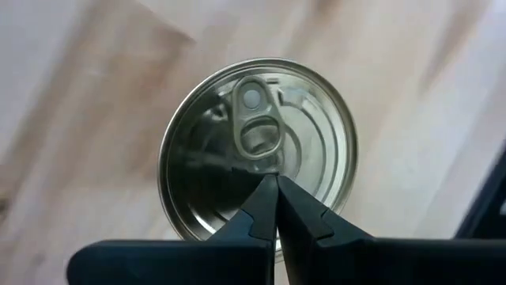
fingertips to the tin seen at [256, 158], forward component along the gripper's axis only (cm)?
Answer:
2.8cm or so.
